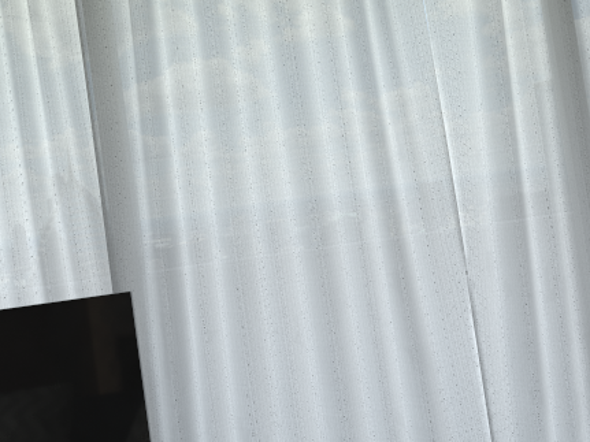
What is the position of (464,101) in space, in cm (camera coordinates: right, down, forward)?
(53, -37, 377)

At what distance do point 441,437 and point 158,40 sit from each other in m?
1.53

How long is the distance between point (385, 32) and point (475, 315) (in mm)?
923

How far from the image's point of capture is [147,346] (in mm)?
3866

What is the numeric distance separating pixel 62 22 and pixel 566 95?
161 centimetres

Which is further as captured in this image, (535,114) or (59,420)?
(535,114)

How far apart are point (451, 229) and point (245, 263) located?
649mm

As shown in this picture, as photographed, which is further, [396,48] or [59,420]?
[396,48]

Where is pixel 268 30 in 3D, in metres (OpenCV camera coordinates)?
(-0.08, -0.61, 3.84)

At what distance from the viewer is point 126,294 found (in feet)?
8.18

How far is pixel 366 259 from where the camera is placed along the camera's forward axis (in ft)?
12.4

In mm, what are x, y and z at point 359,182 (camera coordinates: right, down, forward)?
(202, -122, 3800)

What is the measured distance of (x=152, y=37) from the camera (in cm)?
379

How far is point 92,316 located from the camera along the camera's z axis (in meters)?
2.50

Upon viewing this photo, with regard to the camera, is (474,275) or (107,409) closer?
(107,409)

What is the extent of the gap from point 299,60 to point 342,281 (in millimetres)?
706

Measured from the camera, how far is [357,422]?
12.5 ft

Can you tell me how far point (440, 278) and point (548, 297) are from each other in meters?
0.34

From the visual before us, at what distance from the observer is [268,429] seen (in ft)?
12.6

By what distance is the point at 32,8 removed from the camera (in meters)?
3.82

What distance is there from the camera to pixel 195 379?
152 inches
